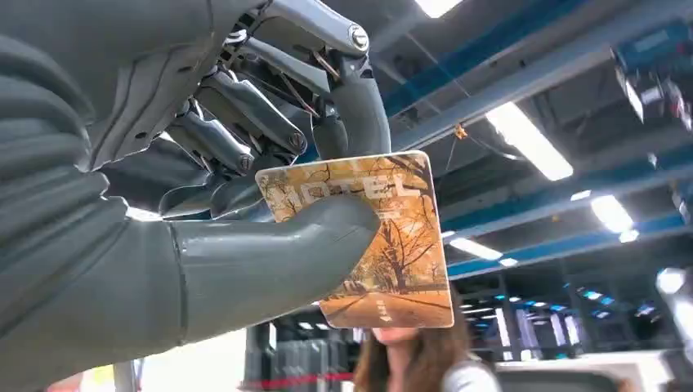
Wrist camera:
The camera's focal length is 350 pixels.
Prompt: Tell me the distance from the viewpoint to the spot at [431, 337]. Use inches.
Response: Maybe 26.9 in.

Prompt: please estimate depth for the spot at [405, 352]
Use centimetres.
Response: About 69.3 cm.

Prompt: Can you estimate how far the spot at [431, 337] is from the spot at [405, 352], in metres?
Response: Just about 0.059 m.

